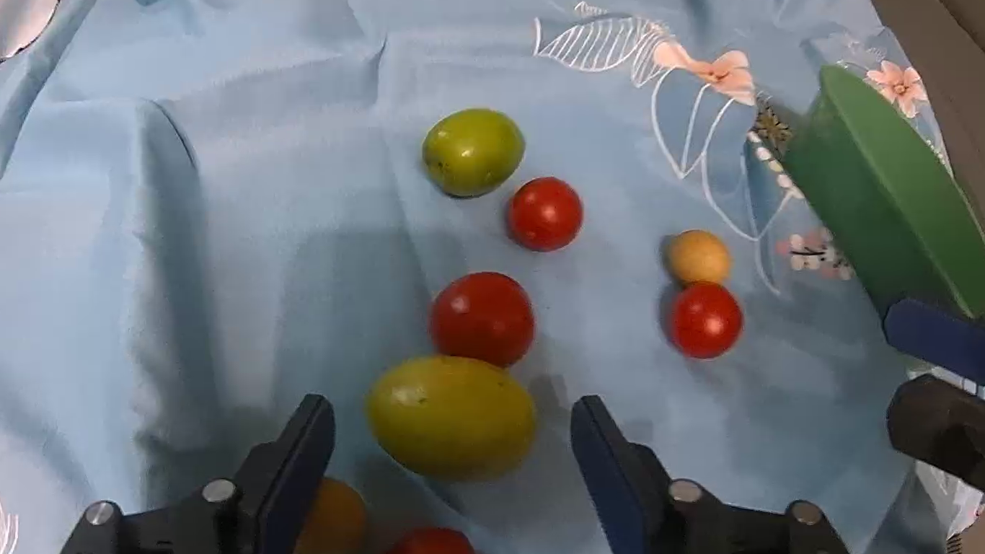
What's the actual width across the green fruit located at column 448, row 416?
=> 1.7 inches
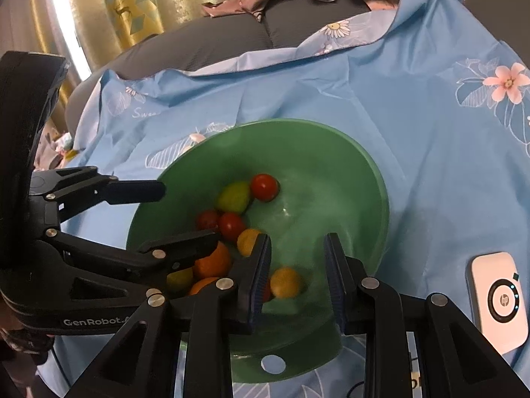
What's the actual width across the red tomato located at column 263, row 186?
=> 1.1 inches
